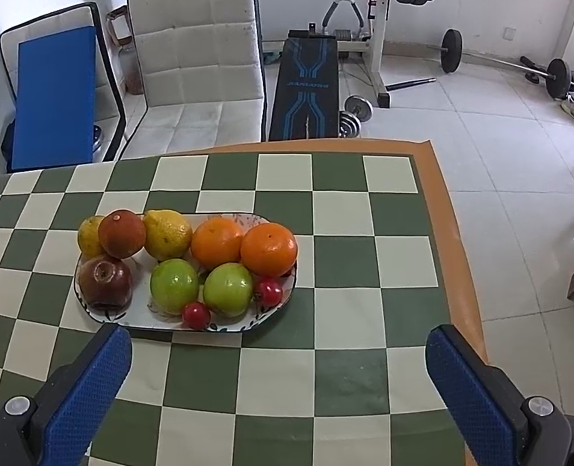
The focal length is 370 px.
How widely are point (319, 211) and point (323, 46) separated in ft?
5.260

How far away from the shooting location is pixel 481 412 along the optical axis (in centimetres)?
7.6

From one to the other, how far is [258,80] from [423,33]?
62.88 inches

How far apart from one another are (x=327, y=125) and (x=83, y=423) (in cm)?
154.6

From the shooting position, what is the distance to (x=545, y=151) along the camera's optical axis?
1.662 meters

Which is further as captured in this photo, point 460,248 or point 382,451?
point 460,248

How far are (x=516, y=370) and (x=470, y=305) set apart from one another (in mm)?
914

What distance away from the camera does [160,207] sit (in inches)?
20.05

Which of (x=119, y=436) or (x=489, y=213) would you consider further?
(x=489, y=213)

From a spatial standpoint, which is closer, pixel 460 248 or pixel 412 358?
pixel 412 358

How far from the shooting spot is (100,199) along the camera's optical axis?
1.710ft

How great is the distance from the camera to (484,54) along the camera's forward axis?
2121 millimetres

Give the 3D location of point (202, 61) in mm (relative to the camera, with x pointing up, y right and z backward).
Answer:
(534, -262, -1048)

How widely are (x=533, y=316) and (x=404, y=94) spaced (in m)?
1.355

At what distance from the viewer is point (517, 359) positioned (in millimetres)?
1051

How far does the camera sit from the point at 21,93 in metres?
0.895

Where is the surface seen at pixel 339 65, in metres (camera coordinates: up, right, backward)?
(1.028, 0.329, -2.102)

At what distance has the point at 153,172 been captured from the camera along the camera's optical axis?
0.551 metres

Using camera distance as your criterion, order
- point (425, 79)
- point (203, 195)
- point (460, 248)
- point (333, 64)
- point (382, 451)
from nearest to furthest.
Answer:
point (382, 451) < point (460, 248) < point (203, 195) < point (333, 64) < point (425, 79)

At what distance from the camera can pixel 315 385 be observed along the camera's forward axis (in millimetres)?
370

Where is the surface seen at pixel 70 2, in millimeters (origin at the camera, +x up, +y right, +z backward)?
(1060, -992, -1246)

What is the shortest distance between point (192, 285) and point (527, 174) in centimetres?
178.0

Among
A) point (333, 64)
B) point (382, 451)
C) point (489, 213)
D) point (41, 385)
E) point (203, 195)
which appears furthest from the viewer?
point (333, 64)
